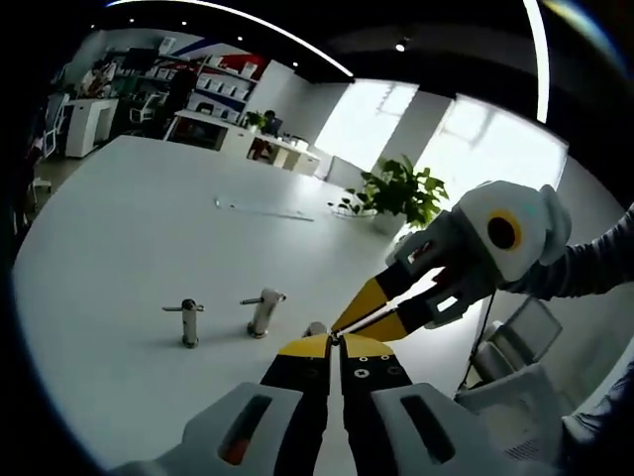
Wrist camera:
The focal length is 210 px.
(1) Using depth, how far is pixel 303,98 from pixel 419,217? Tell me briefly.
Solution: ~565.7 centimetres
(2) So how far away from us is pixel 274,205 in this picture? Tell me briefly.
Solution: The camera is 58.6 centimetres from pixel 274,205.
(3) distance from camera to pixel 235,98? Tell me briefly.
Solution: Pixel 235,98 sits about 369.1 centimetres away.
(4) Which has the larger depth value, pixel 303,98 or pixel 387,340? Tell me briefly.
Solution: Pixel 303,98 is further away.
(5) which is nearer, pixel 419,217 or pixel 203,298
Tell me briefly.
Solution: Pixel 203,298 is the nearer one.
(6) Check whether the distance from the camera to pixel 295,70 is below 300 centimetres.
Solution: no
